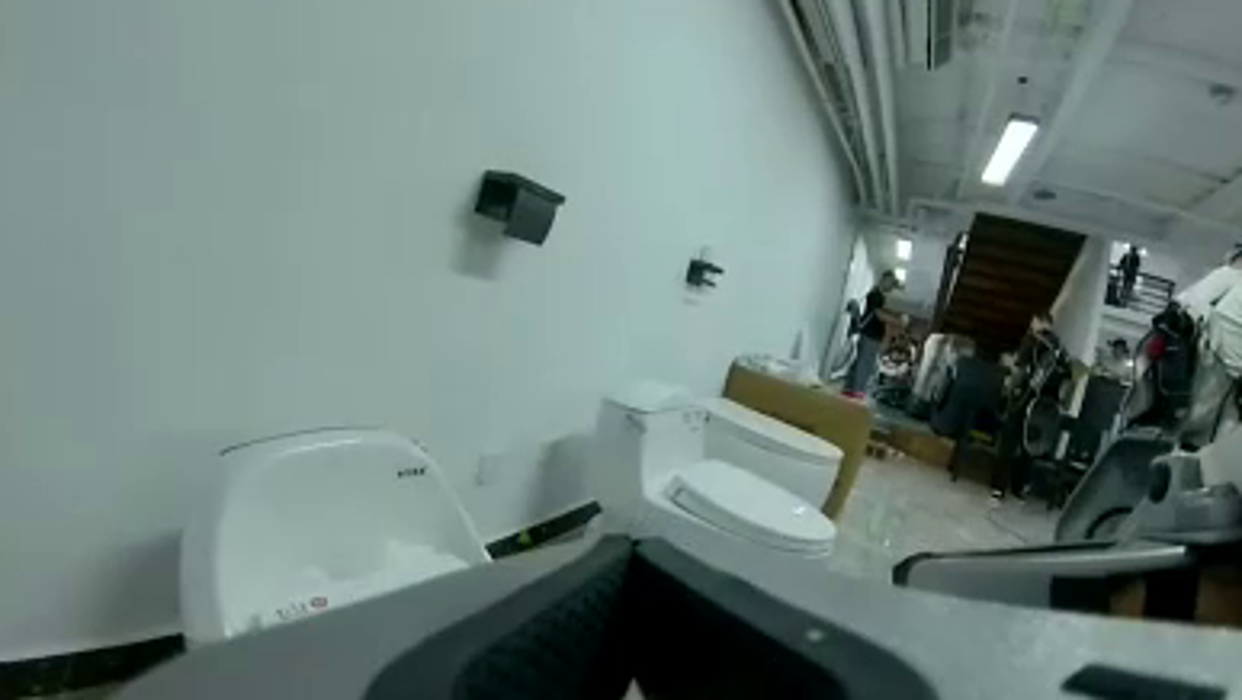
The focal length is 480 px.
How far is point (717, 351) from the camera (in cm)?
240.5
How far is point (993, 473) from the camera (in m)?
3.411
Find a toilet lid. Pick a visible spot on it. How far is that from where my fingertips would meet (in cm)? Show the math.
Where the fingertips would meet: at (665, 532), depth ~ 11.0 cm
Toilet lid: at (717, 496), depth ~ 119.2 cm
Forward = object depth - fingertip depth = 119.2 - 11.0 = 108.2 cm
Right of the fingertips ~ 21.0 cm
Down from the fingertips ~ 42.6 cm
Total distance = sqrt(forward**2 + right**2 + down**2) = sqrt(108.2**2 + 21.0**2 + 42.6**2) = 118.2 cm
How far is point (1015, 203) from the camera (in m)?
3.922
